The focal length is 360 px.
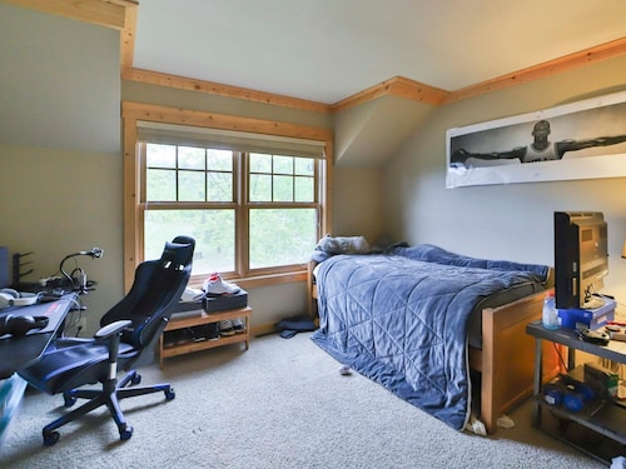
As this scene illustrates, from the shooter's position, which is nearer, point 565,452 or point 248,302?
point 565,452

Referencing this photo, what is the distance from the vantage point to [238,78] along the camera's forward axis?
3.08 m

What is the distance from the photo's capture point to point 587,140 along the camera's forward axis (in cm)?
250

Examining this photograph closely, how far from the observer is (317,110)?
384 centimetres

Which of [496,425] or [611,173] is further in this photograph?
[611,173]

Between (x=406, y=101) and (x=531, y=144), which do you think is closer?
(x=531, y=144)

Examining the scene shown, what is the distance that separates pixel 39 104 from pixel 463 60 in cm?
290

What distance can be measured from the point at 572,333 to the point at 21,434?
2.96m

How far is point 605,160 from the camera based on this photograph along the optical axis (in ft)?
7.88

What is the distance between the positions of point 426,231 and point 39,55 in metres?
3.34

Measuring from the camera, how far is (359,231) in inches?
164

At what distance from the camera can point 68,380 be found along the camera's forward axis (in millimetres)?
1806

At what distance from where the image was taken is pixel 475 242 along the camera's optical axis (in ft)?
10.8

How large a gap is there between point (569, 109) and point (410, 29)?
4.60ft

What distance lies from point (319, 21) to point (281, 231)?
212 centimetres

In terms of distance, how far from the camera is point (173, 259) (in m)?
2.44

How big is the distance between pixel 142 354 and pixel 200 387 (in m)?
0.60

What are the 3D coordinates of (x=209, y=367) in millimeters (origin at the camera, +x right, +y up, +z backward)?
(-783, -1016, -2810)

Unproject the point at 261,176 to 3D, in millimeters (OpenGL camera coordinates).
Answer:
(-510, 575, -3640)

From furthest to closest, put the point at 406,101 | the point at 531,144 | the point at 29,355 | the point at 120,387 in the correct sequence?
the point at 406,101 → the point at 531,144 → the point at 120,387 → the point at 29,355

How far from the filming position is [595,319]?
1.80 meters

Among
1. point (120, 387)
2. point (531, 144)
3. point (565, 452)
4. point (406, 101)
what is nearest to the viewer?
point (565, 452)

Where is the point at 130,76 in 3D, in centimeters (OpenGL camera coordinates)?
(-142, 124, -291)
